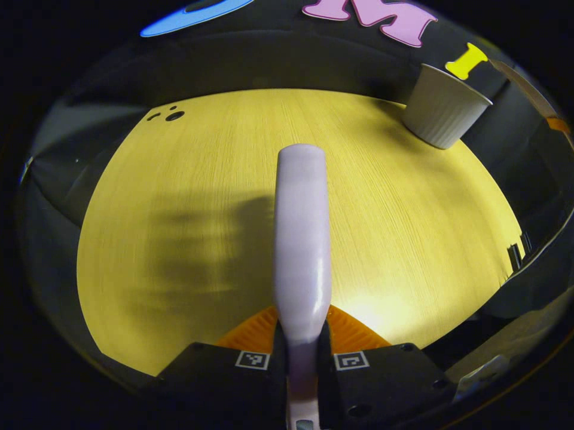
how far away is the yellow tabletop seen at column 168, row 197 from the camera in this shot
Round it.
Roughly 26 cm.
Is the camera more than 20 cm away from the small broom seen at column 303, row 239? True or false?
False.
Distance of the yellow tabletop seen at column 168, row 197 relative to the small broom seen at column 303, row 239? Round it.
25 cm
